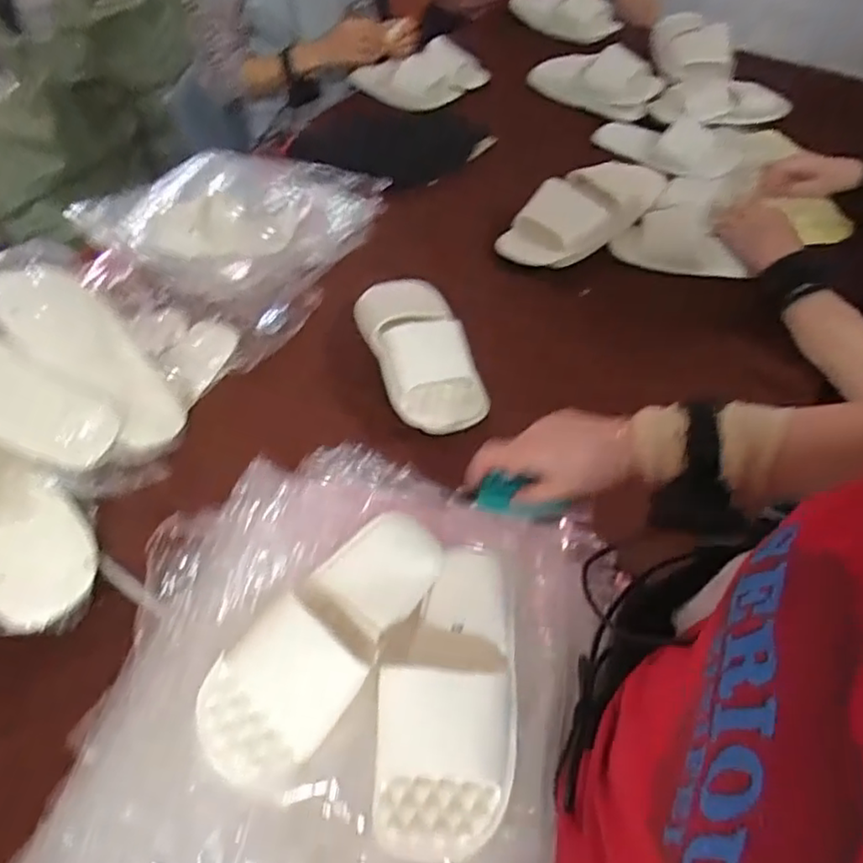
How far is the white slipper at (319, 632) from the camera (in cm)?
55.3
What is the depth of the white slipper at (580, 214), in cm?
97.7
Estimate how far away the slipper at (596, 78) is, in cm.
124.1
